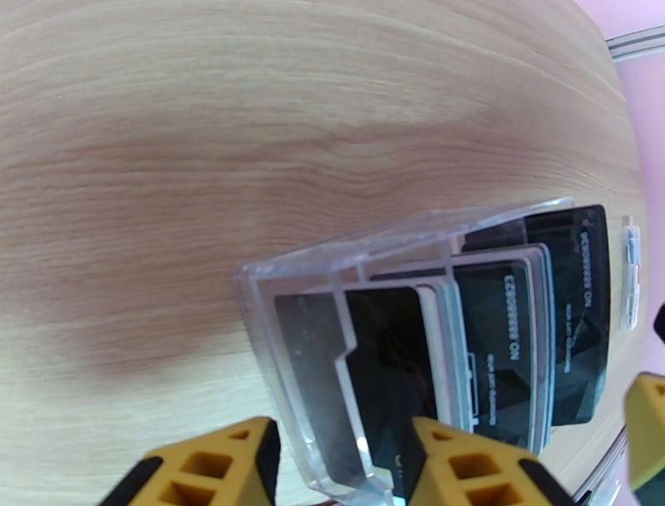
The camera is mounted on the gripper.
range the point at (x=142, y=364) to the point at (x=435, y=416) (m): 0.10
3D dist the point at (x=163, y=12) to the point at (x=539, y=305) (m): 0.18
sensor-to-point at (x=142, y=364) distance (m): 0.11
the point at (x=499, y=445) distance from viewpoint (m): 0.07
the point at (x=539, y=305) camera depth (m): 0.09
